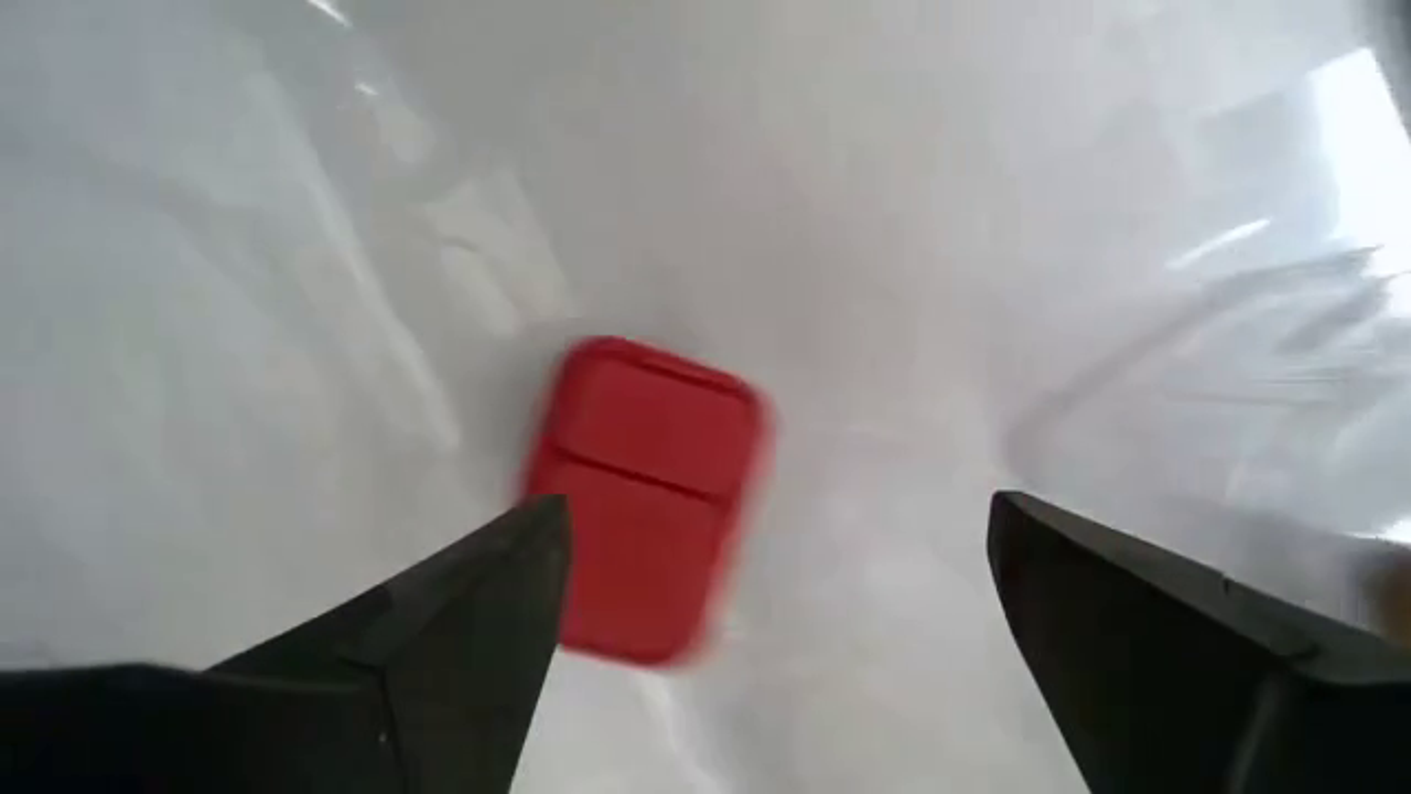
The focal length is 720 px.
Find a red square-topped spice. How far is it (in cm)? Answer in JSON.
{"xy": [642, 497], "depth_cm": 14.8}
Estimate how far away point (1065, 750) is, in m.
0.261
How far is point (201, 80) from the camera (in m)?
0.203
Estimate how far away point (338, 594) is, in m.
0.216
